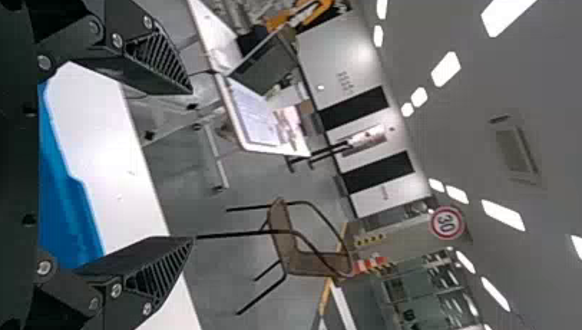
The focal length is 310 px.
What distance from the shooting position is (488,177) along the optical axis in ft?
15.609

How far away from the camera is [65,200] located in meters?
0.241

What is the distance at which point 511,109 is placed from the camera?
11.070 ft

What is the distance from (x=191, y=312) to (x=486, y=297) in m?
9.360

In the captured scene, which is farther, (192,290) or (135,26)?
(192,290)

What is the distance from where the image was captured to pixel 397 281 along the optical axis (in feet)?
32.166

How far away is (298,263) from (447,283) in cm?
946.1

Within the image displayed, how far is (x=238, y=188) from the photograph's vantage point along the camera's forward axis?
8.690ft

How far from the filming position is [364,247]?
305.47 inches

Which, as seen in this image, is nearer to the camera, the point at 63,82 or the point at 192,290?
the point at 63,82

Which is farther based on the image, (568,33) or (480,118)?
(480,118)

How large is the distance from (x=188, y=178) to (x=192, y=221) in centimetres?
28.6

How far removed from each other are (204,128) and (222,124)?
36.22 inches

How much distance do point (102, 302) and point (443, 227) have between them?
4879 millimetres

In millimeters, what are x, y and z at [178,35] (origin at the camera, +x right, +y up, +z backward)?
(-908, 1051, -2526)

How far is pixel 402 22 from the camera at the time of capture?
6032mm

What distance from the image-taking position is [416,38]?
5.592m

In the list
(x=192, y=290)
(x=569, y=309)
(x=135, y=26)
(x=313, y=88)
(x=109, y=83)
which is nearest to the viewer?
(x=135, y=26)

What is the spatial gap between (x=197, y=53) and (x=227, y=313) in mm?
2135

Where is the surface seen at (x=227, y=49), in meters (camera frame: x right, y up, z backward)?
(-0.251, 0.456, -1.230)

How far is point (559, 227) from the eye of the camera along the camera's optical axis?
3.296 m

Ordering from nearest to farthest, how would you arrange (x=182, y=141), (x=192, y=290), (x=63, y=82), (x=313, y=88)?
1. (x=63, y=82)
2. (x=192, y=290)
3. (x=182, y=141)
4. (x=313, y=88)

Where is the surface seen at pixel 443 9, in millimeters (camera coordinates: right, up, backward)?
(2072, 2115, -4121)
